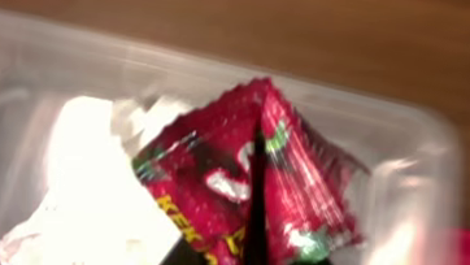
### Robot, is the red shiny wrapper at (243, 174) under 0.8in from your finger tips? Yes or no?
no

